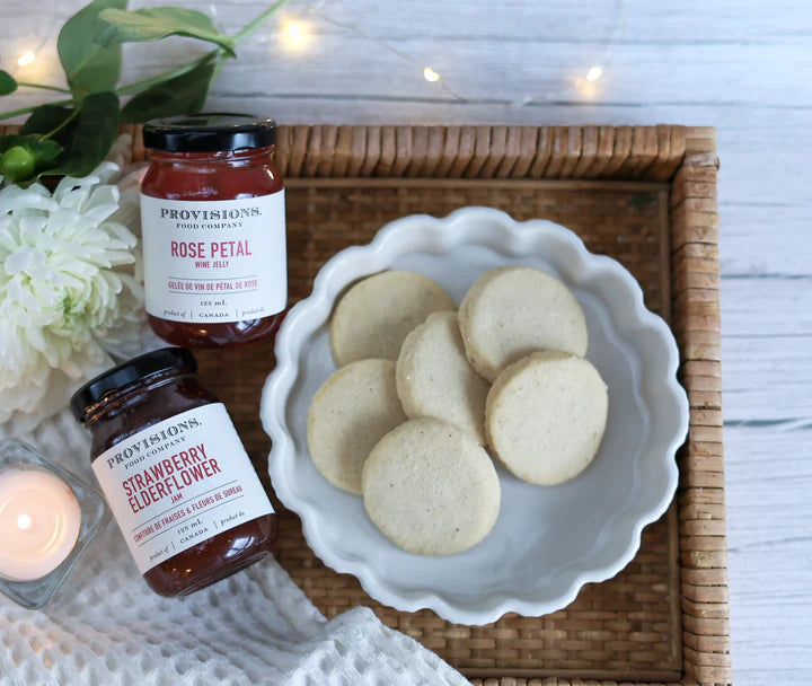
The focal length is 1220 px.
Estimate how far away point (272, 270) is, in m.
0.489
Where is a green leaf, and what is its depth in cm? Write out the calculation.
Location: (157, 26)
Opposite edges: (96, 24), (232, 41)
Span in pixels = √((232 - 96)² + (41 - 24)²) = 137 px
Physical span ≈ 5.5 cm
Distance from the camera = focal length · physical span / span in pixels = 1220 · 5.5 / 137 = 49.0 cm
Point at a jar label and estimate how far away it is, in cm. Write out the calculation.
Location: (181, 484)
Opposite edges: (115, 516), (244, 450)
Span in pixels = √((244 - 115)² + (516 - 450)²) = 145 px
Physical span ≈ 5.6 cm
Distance from the camera = focal length · physical span / span in pixels = 1220 · 5.6 / 145 = 47.1 cm
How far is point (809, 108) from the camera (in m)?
0.560
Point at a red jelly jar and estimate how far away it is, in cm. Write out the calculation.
Location: (175, 472)
Opposite edges: (123, 363), (222, 578)
Span in pixels = √((222 - 123)² + (578 - 363)²) = 237 px
Physical span ≈ 9.2 cm
Distance from the camera = focal length · physical span / span in pixels = 1220 · 9.2 / 237 = 47.4 cm
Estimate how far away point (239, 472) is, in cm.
48.2
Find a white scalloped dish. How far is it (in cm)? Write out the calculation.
Location: (528, 512)
Opposite edges: (281, 333), (667, 506)
Span in pixels = √((667 - 281)² + (506 - 333)²) = 423 px
Physical span ≈ 18.0 cm
Distance from the camera = focal length · physical span / span in pixels = 1220 · 18.0 / 423 = 51.9 cm
